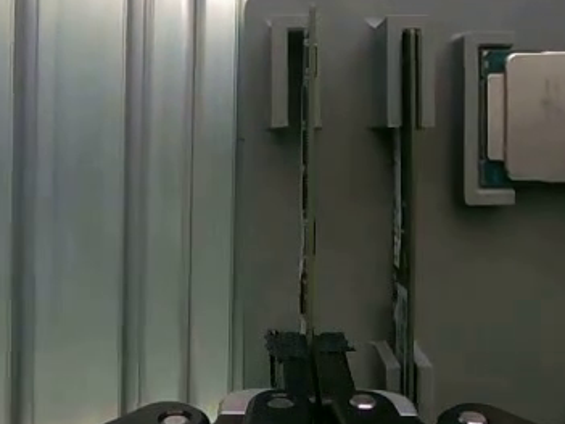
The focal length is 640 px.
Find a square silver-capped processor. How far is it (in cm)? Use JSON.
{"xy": [560, 92], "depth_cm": 20.9}
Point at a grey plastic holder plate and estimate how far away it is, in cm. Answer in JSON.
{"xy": [552, 289], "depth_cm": 22.4}
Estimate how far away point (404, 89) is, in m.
0.199
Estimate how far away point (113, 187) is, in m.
0.226
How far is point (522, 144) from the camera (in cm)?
20.9
